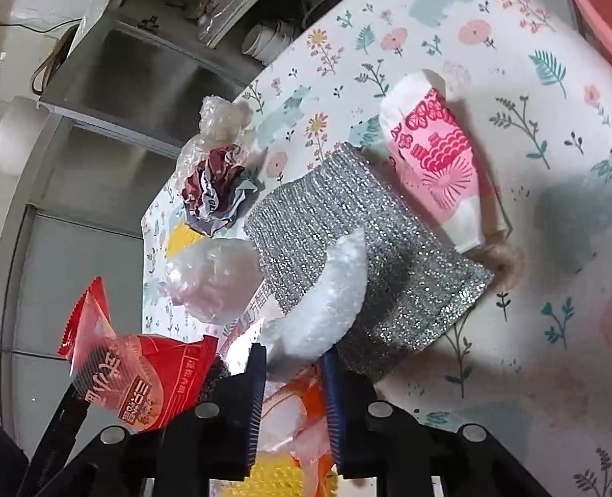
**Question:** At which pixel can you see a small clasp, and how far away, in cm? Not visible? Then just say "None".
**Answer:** None

**Question:** Find the silver scouring cloth and give the pixel. Not visible? Then just say "None".
**Answer:** x=408, y=274

**Question:** Could you estimate how far point x=324, y=314 is from the camera in cm?
**Answer:** 10.3

**Question:** What's the depth of the orange-and-white wrapper @ x=298, y=418 in this frame in cm? Not visible? Then just say "None".
**Answer:** 12.4

